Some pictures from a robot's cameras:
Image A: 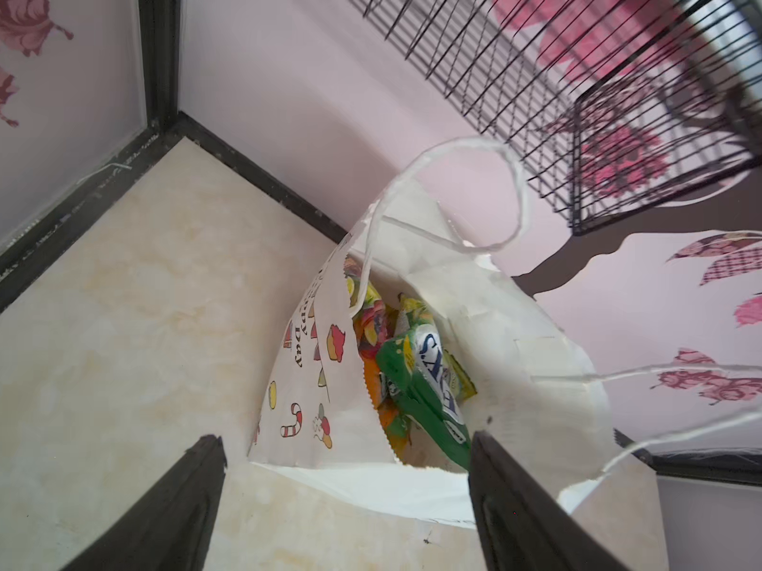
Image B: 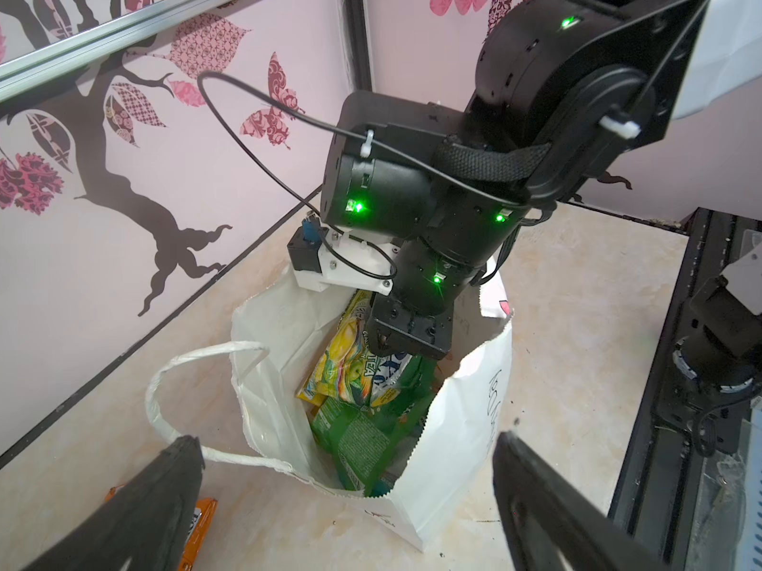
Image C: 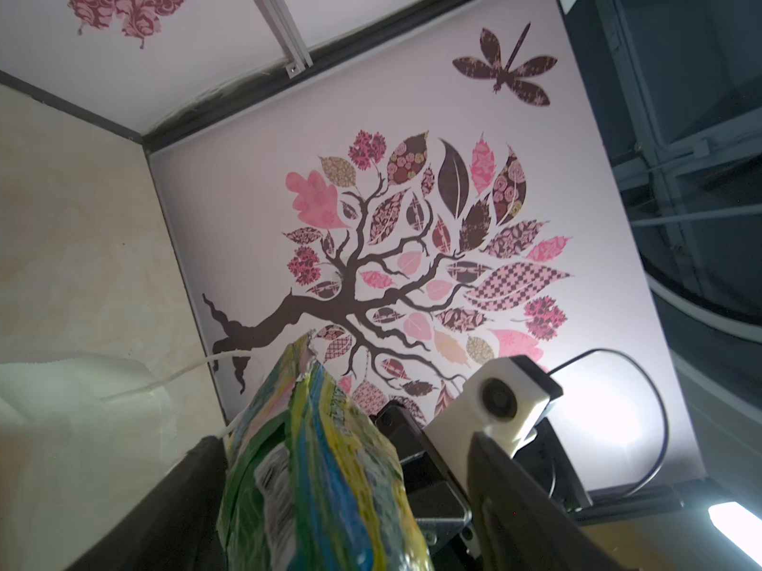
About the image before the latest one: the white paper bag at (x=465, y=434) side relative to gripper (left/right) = right
